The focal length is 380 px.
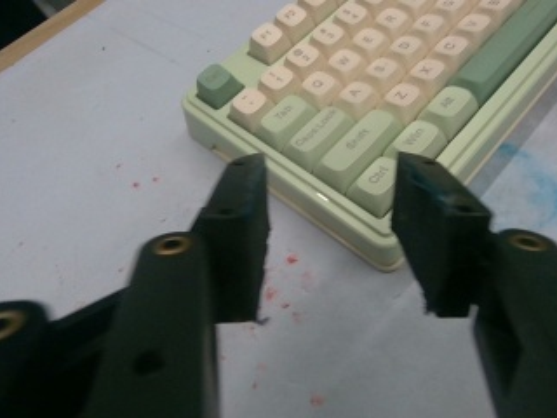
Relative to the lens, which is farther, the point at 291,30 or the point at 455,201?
the point at 291,30

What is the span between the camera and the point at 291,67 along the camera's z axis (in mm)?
189

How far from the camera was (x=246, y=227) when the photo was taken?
0.081 meters

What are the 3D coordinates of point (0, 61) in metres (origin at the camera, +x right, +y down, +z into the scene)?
(-0.272, -0.145, 0.397)

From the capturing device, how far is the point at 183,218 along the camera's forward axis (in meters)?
0.201

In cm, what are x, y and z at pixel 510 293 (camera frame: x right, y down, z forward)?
(4.2, 1.5, 6.5)

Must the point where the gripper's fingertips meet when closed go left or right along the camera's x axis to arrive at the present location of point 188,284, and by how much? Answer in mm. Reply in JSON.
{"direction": "left", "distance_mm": 30}

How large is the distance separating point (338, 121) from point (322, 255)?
0.194 feet

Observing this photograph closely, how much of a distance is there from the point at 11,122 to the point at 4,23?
142.1 centimetres

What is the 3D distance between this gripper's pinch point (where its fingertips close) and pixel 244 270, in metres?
0.036

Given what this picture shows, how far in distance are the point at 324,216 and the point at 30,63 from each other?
1.065 feet

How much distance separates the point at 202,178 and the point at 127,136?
0.074 metres

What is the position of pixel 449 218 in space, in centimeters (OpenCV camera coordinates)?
(3.5, 0.2, 7.5)

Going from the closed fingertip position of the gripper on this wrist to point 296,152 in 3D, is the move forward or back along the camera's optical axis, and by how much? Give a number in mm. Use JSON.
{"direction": "forward", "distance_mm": 56}

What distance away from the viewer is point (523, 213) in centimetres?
14.8

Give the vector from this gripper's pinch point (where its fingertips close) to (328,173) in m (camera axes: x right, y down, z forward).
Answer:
(0.006, -0.010, 0.047)

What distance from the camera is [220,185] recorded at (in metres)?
0.095

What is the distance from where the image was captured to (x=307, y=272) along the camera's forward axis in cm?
16.4

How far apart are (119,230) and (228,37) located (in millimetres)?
163

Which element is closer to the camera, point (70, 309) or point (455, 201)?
point (455, 201)

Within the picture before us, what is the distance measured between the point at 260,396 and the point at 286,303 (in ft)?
0.119

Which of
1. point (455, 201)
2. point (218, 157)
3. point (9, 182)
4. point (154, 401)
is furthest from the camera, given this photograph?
point (9, 182)

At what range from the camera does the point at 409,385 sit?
0.423ft

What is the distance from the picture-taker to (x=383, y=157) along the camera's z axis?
0.490 ft

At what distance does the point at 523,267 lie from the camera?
0.216 ft

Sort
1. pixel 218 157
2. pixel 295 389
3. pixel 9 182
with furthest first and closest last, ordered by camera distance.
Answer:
pixel 9 182, pixel 218 157, pixel 295 389

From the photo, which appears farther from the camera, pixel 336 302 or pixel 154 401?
pixel 336 302
